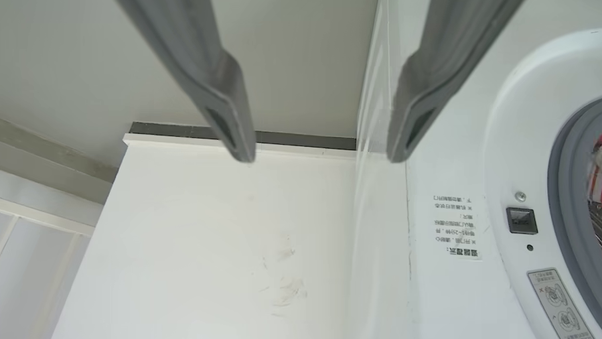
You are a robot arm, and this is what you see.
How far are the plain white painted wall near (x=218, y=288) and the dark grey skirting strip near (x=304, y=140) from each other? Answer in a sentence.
The distance is about 47.7cm.
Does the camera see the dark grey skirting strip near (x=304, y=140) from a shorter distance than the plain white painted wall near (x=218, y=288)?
No
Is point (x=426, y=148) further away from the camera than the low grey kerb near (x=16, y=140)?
No
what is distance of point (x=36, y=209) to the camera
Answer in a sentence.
The depth is 133.2cm.
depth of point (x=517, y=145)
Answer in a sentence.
That's 30.1cm.
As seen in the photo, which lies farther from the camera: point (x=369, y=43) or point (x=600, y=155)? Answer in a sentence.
That's point (x=369, y=43).
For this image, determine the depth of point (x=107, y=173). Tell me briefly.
Depth: 133.6cm.
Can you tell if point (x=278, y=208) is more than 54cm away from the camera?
Yes
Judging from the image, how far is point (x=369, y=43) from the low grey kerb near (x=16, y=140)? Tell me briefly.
approx 119.2cm
